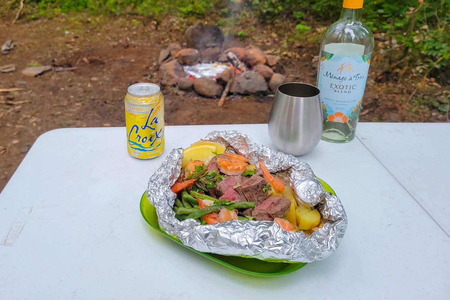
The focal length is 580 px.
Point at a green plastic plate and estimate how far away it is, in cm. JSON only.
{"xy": [225, 260], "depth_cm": 76.8}
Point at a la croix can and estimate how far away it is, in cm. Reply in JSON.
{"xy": [144, 120], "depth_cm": 90.5}
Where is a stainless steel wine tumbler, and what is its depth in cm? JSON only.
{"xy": [295, 118], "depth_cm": 93.8}
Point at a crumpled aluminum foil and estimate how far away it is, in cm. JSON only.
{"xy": [253, 230], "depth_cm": 72.6}
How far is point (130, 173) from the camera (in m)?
0.931
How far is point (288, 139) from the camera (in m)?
0.958
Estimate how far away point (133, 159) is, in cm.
96.8
